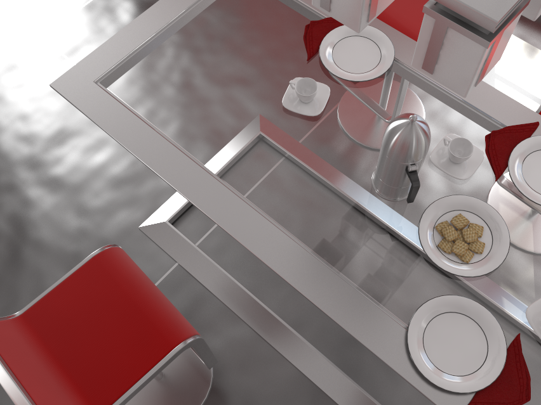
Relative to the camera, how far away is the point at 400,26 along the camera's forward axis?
2.01m

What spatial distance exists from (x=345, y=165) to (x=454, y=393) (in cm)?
61

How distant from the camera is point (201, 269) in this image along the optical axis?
93.8 inches

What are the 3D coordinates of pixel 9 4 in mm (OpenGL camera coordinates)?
(-1456, 1110, -3183)

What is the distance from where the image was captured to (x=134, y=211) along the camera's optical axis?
255cm

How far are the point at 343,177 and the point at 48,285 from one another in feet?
5.08

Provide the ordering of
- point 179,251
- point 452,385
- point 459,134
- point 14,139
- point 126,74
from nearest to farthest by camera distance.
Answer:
point 452,385 → point 459,134 → point 126,74 → point 179,251 → point 14,139

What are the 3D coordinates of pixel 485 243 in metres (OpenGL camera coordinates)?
(0.52, -0.10, -1.34)

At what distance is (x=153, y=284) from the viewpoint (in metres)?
1.67

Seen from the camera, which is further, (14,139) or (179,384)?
(14,139)

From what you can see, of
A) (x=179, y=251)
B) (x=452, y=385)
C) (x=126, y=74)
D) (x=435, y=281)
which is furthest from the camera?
(x=179, y=251)

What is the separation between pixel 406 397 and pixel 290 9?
4.83 feet

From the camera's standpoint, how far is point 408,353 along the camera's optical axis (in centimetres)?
123

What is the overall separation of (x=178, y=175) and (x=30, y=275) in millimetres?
1309

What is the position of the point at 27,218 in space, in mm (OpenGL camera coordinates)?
(-1095, -75, -2562)

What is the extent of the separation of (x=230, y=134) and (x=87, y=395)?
78 cm

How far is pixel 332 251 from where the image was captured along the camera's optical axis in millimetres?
1351

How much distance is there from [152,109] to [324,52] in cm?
52

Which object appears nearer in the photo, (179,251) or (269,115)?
(269,115)

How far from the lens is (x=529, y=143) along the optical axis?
1.45 metres

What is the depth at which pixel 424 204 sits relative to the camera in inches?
55.0

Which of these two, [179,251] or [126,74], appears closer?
[126,74]

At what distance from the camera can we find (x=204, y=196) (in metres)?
1.44
